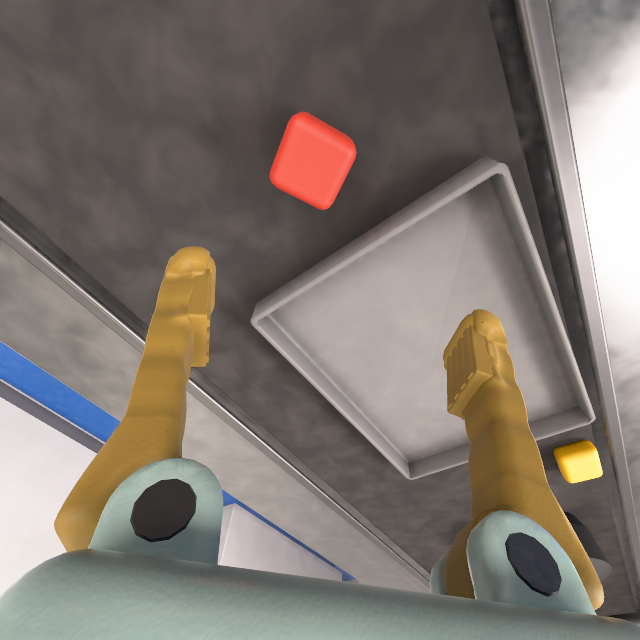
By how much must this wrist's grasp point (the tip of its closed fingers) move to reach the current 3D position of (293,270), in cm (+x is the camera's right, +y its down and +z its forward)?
(-3.9, -5.4, 24.4)

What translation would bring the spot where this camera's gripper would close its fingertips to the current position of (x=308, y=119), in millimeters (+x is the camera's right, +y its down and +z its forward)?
(-16, -149, 110)

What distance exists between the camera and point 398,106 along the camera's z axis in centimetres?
28.5

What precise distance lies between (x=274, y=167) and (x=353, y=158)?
2.57 inches

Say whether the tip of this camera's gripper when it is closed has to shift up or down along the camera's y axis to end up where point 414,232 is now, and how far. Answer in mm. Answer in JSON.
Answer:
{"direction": "up", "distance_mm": 88}

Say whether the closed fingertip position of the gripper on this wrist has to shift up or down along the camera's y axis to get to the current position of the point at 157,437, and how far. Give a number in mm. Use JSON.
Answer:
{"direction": "down", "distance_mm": 28}

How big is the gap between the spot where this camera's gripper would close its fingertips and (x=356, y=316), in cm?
27.3

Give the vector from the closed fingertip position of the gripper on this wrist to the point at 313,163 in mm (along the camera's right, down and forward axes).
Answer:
(-13, -122, 123)

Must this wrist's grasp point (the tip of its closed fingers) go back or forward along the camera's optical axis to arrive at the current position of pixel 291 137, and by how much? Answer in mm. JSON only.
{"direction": "forward", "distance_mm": 114}

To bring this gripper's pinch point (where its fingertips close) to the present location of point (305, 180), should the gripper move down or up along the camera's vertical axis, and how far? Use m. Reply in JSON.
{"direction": "up", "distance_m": 0.111}

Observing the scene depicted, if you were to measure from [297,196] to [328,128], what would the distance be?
0.057m

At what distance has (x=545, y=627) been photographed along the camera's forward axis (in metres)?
0.040

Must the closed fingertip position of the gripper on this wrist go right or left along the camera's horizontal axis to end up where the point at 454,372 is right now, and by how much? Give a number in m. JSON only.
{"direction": "right", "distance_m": 0.043}

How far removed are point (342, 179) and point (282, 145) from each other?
5.5cm

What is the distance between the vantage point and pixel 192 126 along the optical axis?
29.8cm

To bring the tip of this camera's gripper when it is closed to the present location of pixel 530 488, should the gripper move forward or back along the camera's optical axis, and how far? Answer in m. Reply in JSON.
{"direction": "back", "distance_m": 0.064}

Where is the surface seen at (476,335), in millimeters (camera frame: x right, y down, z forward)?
(59, 6, 120)

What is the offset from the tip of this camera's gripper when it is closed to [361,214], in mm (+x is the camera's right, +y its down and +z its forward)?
(37, -107, 205)

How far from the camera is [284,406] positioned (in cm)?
52.0

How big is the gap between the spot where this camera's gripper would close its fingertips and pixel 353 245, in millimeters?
220
